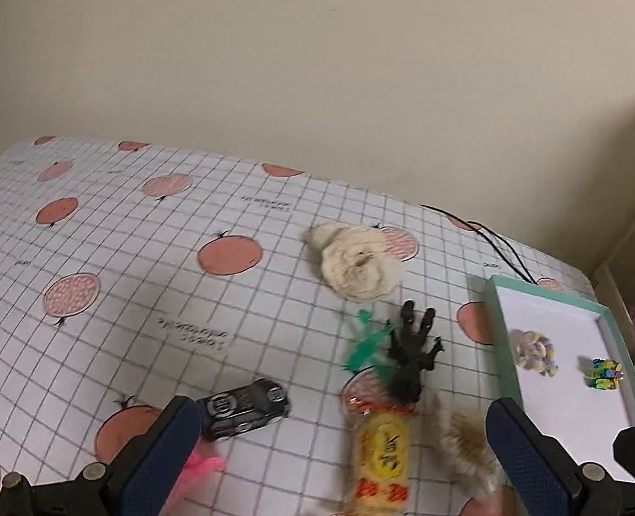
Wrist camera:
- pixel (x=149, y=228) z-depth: 0.374 meters
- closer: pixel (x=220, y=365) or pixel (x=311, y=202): pixel (x=220, y=365)
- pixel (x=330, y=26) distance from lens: 0.419 meters
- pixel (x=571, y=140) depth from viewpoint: 0.415 meters
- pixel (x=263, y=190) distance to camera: 0.464 meters
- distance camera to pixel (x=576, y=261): 0.540 meters
